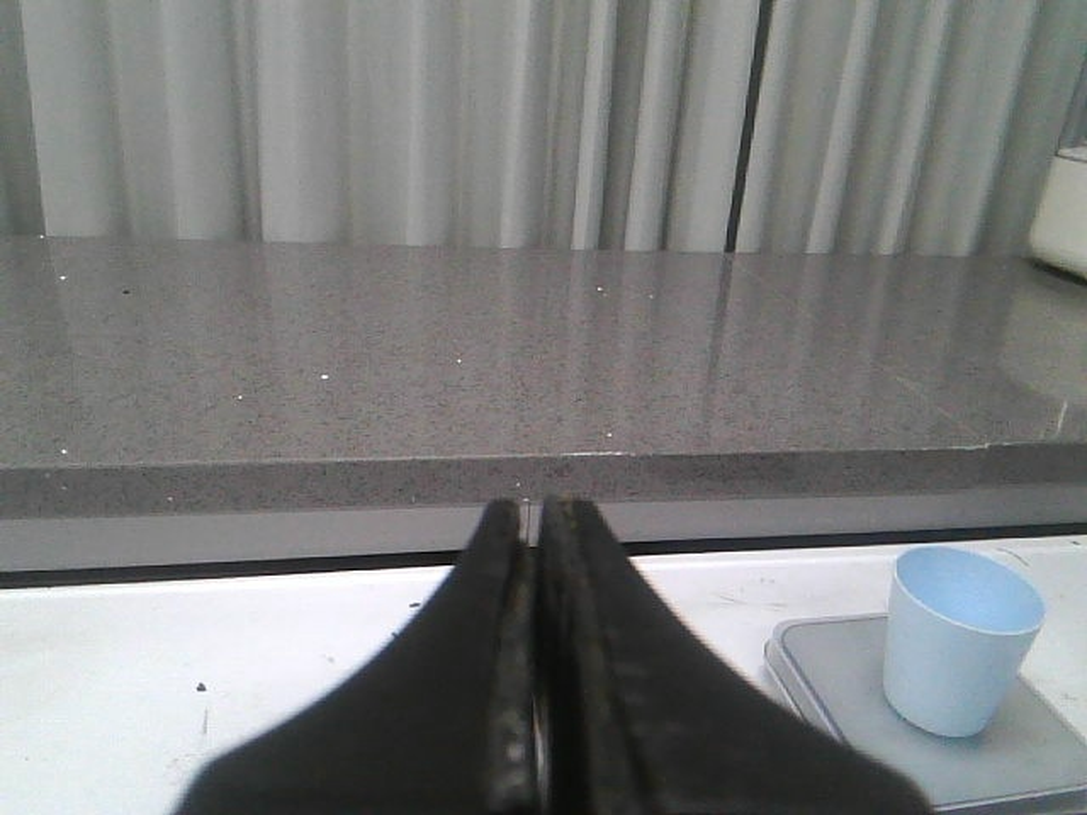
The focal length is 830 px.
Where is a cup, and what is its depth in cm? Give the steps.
Position in the image: (963, 683)
Edges: (905, 719), (987, 557)
Size in pixels = √((987 - 905)² + (719 - 557)²) = 182 px
Physical size ≈ 10.3 cm
Distance = focal length · physical size / size in pixels = 830 · 10.3 / 182 = 47.0 cm
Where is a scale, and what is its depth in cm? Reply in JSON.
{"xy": [1025, 764], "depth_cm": 45.1}
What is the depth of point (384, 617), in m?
0.588
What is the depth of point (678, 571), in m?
0.656
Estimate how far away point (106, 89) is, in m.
1.061
